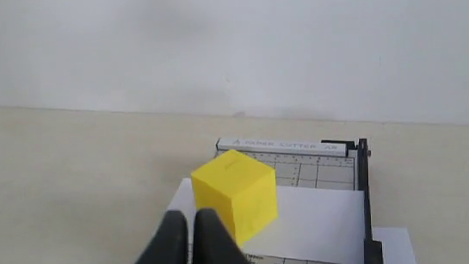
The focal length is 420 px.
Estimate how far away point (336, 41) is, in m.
0.614
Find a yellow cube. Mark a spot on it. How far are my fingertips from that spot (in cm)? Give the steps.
Where the fingertips would meet: at (190, 239), depth ≈ 12.0 cm
Yellow cube: at (234, 185), depth ≈ 40.4 cm
Forward = object depth - fingertip depth = 40.4 - 12.0 = 28.4 cm
Right of the fingertips ≈ 4.1 cm
Down from the fingertips ≈ 2.4 cm
Distance = √(forward² + right² + down²) = √(28.4² + 4.1² + 2.4²) = 28.8 cm
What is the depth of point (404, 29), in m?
0.576
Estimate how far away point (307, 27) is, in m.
0.617
